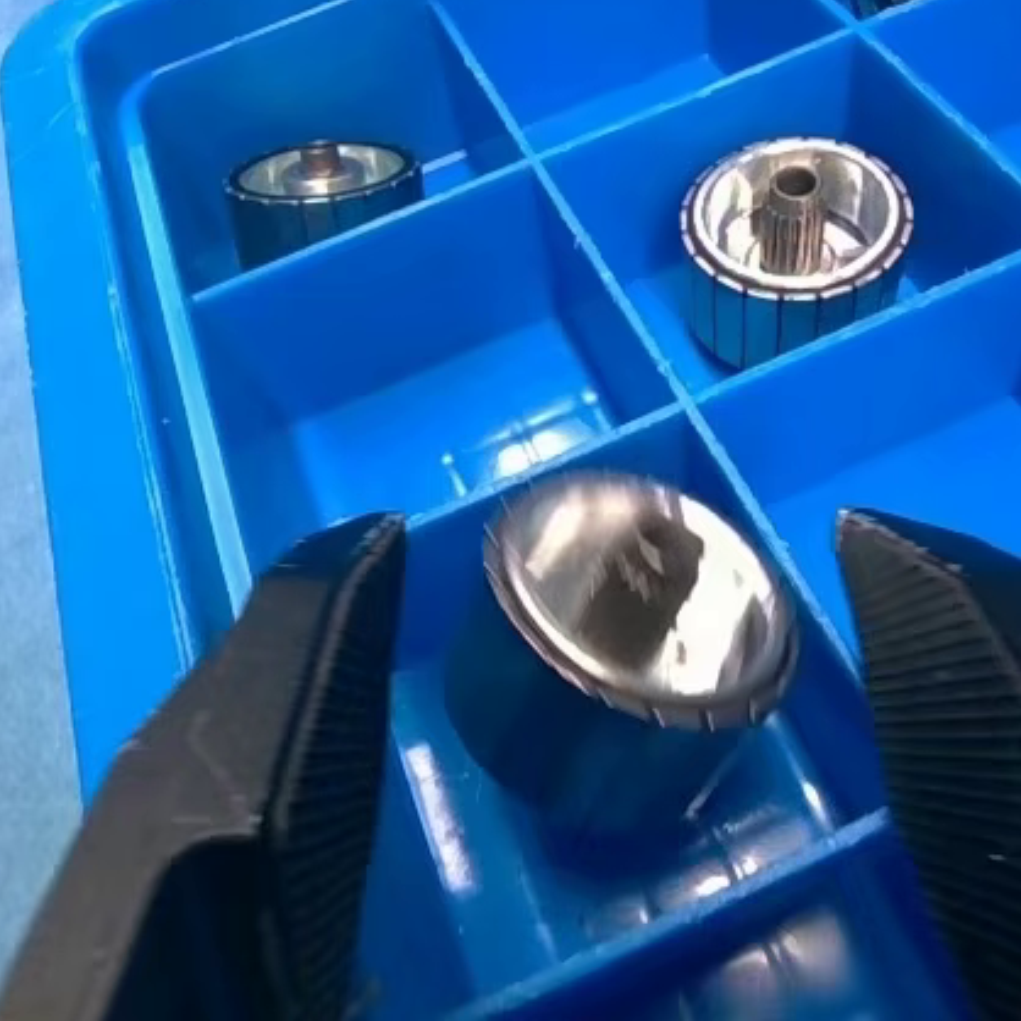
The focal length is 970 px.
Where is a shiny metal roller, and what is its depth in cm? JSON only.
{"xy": [628, 641], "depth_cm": 10.0}
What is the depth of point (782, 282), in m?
0.14
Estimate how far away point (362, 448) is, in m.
0.17
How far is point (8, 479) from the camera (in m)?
0.18
